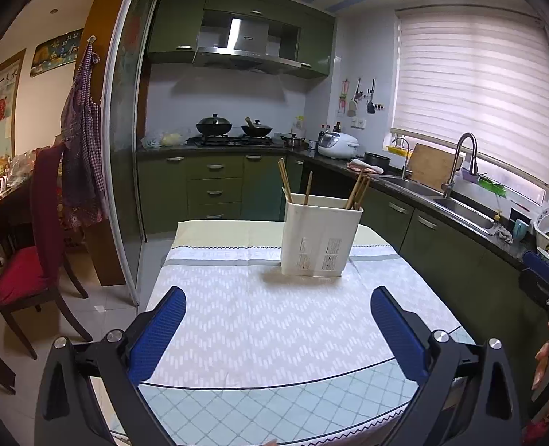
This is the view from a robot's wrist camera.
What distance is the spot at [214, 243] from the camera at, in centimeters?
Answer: 54.2
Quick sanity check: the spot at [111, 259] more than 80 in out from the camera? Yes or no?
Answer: No.
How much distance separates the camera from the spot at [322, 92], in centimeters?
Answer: 207.7
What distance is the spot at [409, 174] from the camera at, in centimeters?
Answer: 135.5
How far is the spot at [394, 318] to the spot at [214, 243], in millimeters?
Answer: 503
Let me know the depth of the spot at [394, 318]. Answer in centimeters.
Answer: 8.1
